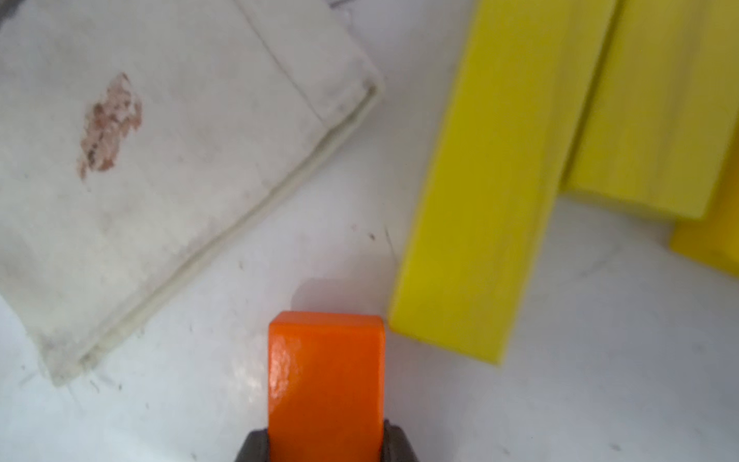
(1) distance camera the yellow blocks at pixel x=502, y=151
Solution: 9.2cm.
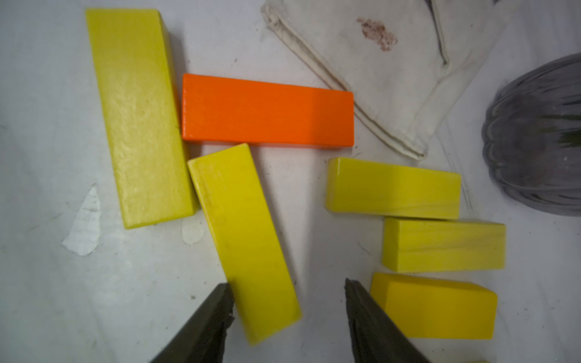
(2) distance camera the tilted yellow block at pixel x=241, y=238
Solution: 9.8cm.
